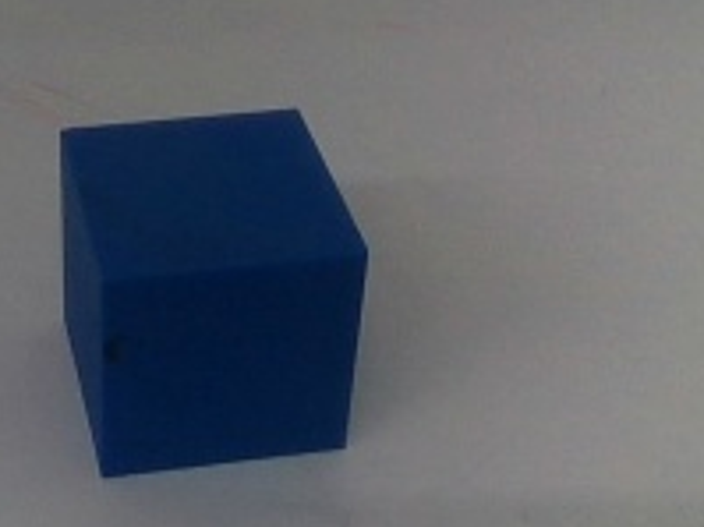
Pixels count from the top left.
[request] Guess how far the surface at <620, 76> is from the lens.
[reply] 457mm
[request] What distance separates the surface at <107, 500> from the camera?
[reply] 307mm
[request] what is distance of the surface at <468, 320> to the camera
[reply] 362mm
